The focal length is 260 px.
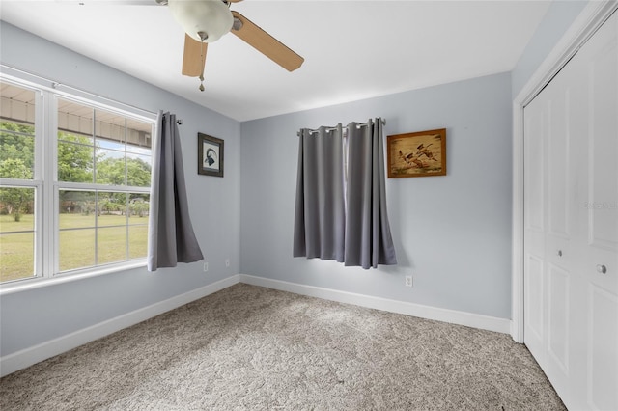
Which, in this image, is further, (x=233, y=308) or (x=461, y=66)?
(x=233, y=308)

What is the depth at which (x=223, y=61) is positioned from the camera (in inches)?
88.0

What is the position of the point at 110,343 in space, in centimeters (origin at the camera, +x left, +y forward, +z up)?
(164, 216, -114)

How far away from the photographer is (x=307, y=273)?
132 inches

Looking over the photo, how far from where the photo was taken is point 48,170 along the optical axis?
2.00m

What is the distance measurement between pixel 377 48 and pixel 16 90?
2.69 meters

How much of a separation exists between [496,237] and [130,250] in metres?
3.54

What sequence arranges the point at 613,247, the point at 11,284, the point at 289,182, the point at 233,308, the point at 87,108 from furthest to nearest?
the point at 289,182, the point at 233,308, the point at 87,108, the point at 11,284, the point at 613,247

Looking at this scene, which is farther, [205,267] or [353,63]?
[205,267]

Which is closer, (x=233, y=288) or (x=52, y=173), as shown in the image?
(x=52, y=173)

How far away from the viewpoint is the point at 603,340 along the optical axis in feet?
3.86

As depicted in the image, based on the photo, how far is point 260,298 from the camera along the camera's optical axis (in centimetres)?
320

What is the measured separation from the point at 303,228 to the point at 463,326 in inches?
75.3

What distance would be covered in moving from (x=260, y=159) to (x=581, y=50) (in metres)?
3.13

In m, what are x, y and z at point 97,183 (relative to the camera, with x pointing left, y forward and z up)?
(1.87, 2.31, 0.19)

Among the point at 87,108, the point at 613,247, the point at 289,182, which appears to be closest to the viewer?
the point at 613,247

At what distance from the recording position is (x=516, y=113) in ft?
7.25

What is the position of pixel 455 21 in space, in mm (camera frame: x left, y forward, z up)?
(-977, 1747, 1228)

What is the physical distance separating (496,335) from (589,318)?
1.22 metres

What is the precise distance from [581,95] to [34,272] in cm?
367

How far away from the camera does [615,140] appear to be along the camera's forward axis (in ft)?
3.65

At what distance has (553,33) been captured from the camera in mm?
1559

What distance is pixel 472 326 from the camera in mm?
2459
